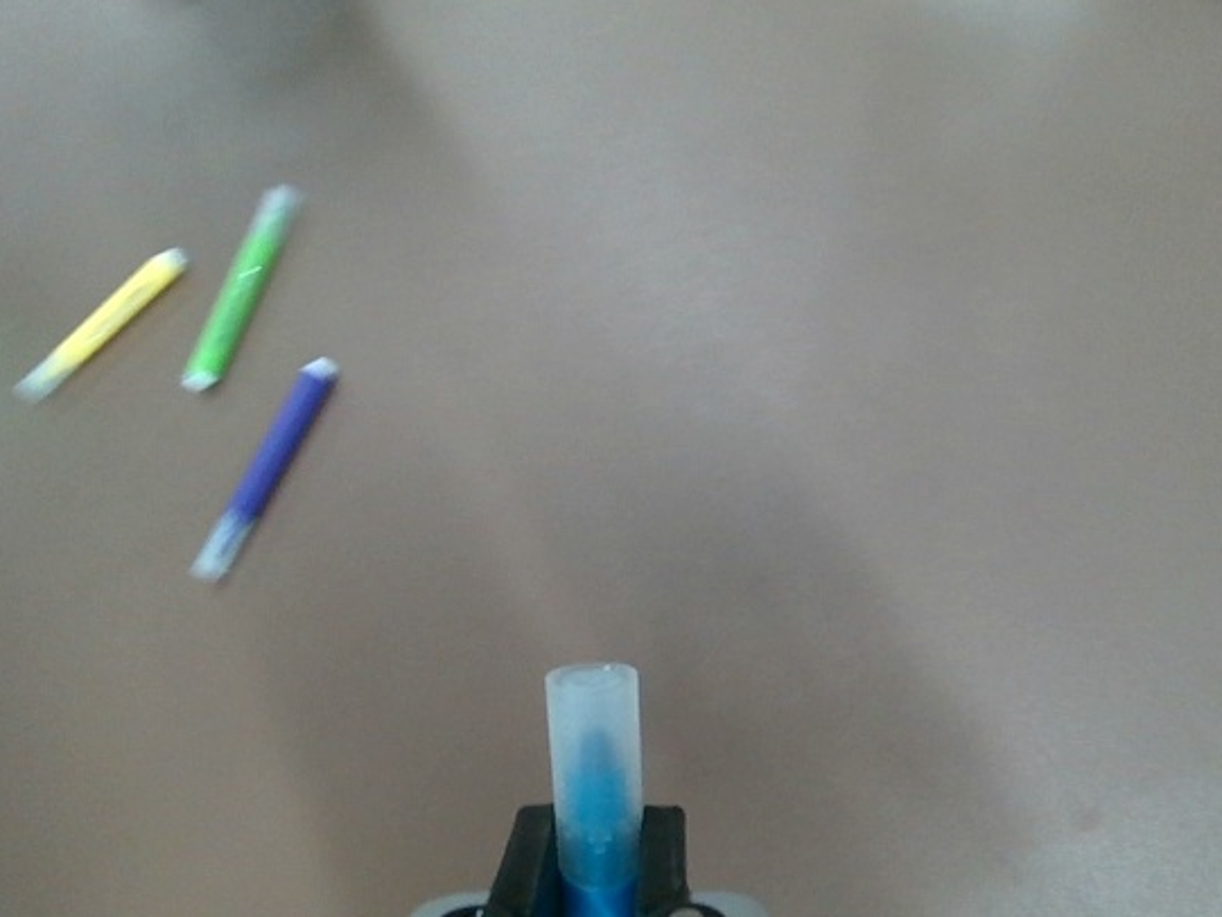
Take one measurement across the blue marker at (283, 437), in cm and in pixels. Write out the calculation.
Real size ≈ 13.8 cm
Edge pixels: (205, 580), (326, 360)
Size in the image = √((326 - 205)² + (580 - 360)²) = 251 px
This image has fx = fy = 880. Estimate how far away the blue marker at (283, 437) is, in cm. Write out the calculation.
Depth = focal length × real size / size in the image = 880 × 13.8 / 251 = 48.4 cm
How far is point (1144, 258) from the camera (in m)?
0.36
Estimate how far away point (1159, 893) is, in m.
0.31
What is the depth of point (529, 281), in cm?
46.6
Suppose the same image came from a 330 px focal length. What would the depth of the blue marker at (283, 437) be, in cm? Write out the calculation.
Depth = focal length × real size / size in the image = 330 × 13.8 / 251 = 18.1 cm
